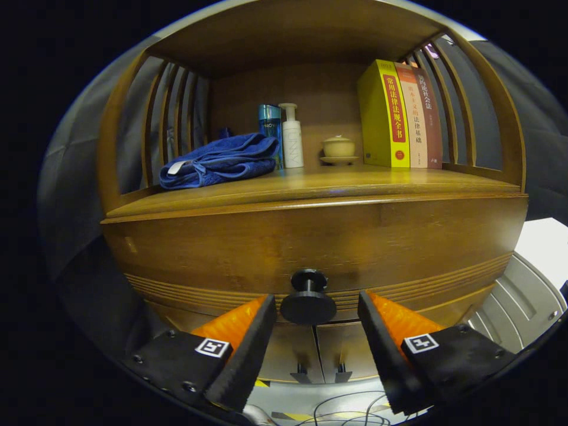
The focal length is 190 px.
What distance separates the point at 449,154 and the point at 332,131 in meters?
0.306

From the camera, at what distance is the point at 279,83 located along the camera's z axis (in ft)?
1.438

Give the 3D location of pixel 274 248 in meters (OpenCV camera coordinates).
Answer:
(-0.008, 0.032, 0.152)

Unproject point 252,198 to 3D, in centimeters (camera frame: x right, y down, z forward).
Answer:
(-2.5, -1.3, 15.2)

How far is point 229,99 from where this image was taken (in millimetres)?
472

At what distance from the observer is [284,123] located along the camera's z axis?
1.423 ft

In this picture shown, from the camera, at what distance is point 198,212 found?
15.7 cm

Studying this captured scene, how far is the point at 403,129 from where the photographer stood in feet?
0.947

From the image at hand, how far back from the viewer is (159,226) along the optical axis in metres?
0.167

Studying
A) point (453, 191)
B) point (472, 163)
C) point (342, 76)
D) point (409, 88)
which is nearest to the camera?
point (453, 191)

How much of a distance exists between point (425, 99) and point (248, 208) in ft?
1.395

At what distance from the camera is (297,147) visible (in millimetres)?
455

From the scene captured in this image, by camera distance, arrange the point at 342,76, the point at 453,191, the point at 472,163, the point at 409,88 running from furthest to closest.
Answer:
1. the point at 342,76
2. the point at 409,88
3. the point at 472,163
4. the point at 453,191

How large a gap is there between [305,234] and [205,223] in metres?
0.085

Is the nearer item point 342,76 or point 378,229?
point 378,229

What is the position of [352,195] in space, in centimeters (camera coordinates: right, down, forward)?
(5.2, -1.6, 14.2)

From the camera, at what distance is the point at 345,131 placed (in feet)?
1.514

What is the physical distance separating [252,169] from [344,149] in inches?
9.84

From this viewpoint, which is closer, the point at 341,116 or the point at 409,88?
the point at 409,88

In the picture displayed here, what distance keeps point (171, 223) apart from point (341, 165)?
14.82 inches

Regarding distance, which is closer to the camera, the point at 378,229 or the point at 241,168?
the point at 378,229

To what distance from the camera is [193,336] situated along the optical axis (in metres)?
0.069

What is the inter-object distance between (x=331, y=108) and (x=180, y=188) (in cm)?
43.4
